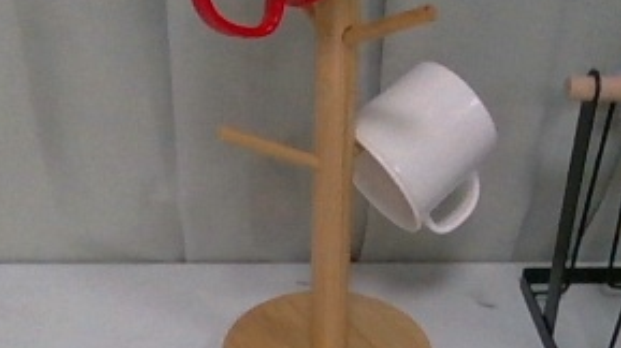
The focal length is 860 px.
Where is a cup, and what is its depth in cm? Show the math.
Position in the image: (426, 129)
Opposite edges: (372, 205), (479, 98)
Size in pixels = √((479 - 372)² + (205 - 98)²) = 151 px
Real size ≈ 8.3 cm
Depth = focal length × real size / size in pixels = 860 × 8.3 / 151 = 47.3 cm
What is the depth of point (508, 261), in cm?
62.7
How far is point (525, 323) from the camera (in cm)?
56.7
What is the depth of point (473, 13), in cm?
49.5
